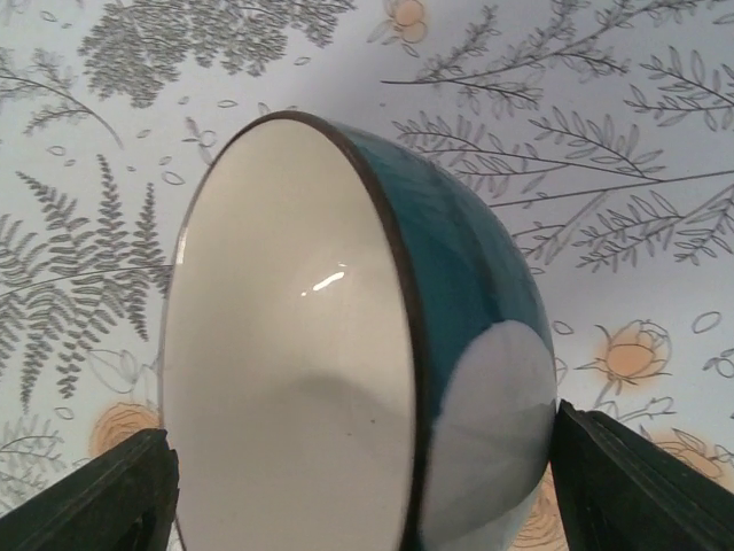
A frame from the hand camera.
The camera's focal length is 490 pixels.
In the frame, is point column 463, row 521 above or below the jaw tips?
below
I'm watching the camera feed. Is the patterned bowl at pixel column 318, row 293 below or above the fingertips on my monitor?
above
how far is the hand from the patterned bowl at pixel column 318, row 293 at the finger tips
approx. 0.051 m
